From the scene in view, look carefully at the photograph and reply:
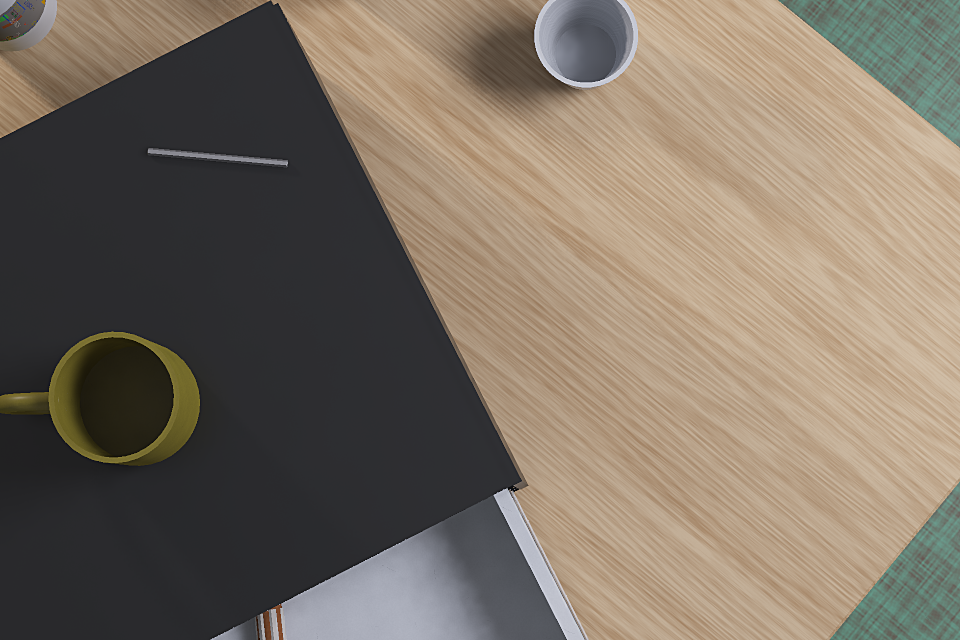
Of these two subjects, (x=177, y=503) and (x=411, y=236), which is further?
(x=411, y=236)

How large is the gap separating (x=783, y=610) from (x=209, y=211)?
490 millimetres

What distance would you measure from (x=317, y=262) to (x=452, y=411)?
0.116 metres

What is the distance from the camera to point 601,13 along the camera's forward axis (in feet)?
6.094

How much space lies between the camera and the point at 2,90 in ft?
6.236

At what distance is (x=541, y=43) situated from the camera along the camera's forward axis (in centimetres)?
182.4

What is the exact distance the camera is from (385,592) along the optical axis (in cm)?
169.7

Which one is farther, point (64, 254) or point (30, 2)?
point (30, 2)

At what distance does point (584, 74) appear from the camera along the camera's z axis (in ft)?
6.185

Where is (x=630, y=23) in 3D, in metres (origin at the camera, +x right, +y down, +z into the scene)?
(0.096, -0.190, 1.817)

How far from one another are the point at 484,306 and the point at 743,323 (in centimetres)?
17.1

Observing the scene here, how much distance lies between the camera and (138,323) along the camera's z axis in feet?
5.356

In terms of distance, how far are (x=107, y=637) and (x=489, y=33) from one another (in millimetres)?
510

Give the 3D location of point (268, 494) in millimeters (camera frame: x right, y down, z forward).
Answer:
(-121, 100, 1623)

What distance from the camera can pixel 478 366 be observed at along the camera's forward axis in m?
1.878

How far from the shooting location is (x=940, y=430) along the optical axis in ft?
6.121
